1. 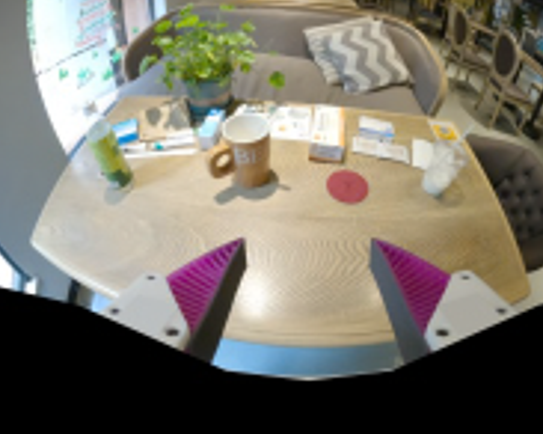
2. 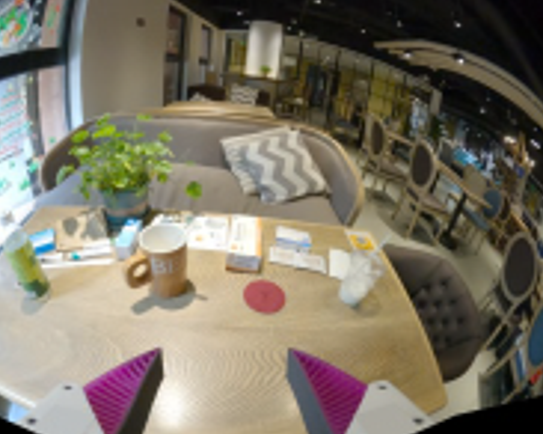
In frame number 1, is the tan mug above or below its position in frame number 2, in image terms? above
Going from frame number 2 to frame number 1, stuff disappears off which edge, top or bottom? top
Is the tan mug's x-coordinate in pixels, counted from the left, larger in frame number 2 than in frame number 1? no
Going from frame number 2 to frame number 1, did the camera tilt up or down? down
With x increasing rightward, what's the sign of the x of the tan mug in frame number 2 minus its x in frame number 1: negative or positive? negative
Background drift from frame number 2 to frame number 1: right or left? right
